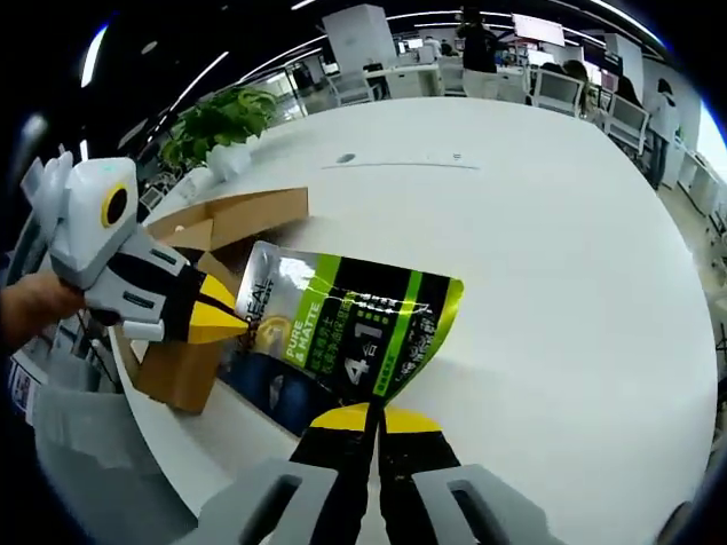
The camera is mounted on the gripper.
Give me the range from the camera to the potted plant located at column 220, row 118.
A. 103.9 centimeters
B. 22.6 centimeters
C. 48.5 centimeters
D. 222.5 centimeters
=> C.
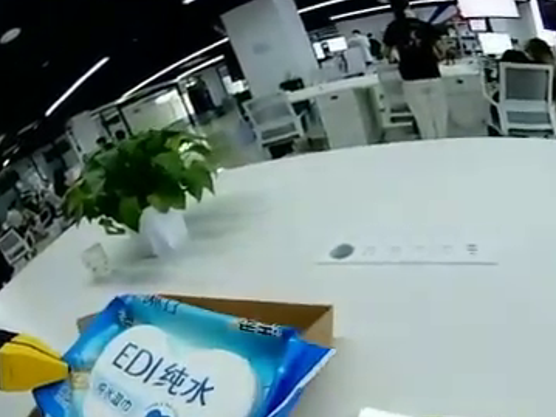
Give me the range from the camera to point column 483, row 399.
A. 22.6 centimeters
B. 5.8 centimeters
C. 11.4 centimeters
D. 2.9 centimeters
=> A.
